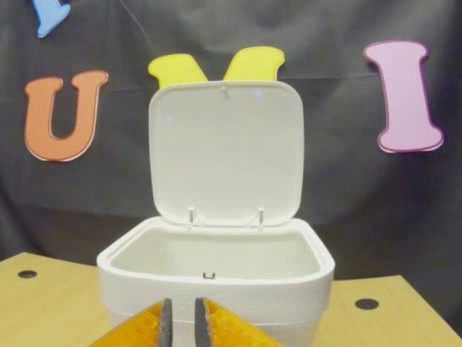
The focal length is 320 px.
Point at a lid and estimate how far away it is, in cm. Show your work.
Position in the image: (226, 125)
Edges: (150, 154), (303, 154)
Apparent size = 303 - 150 = 153 px
Actual size ≈ 19.7 cm
Depth = focal length · actual size / apparent size = 320 · 19.7 / 153 = 41.2 cm
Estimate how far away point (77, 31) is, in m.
0.897
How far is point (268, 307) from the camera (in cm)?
21.5
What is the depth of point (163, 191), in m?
0.430
